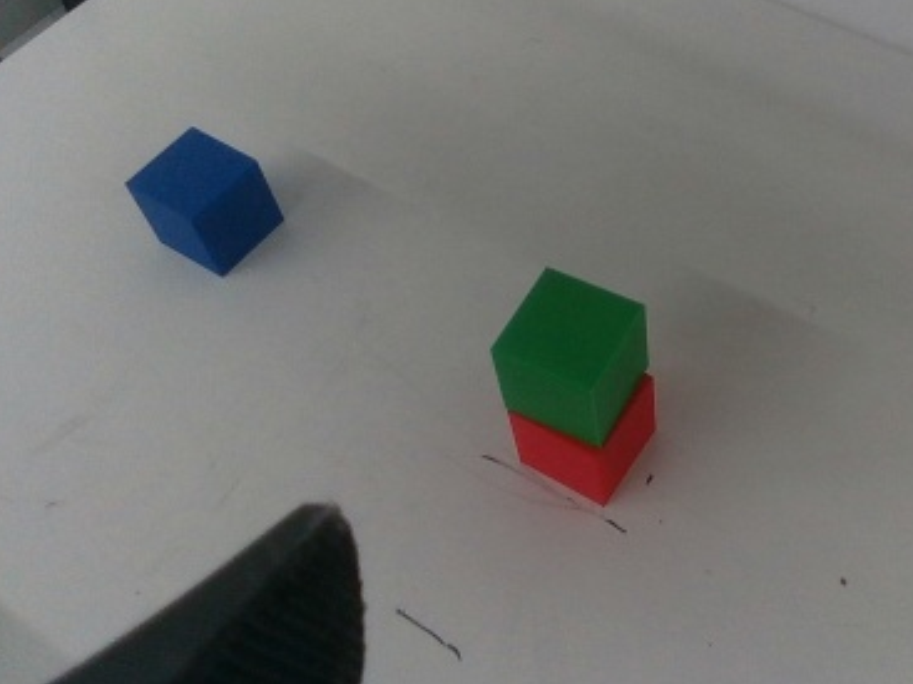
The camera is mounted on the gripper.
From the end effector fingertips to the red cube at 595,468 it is 40cm.
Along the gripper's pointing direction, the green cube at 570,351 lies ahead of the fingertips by 33cm.
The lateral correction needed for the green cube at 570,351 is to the left.
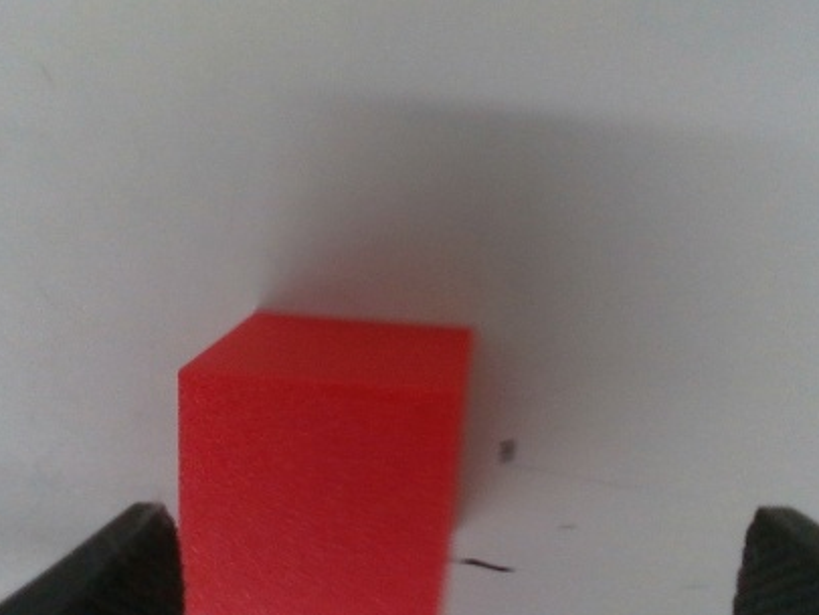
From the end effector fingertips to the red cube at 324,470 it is 4cm.
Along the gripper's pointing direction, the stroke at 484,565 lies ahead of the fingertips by 8cm.
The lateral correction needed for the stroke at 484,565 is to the right.
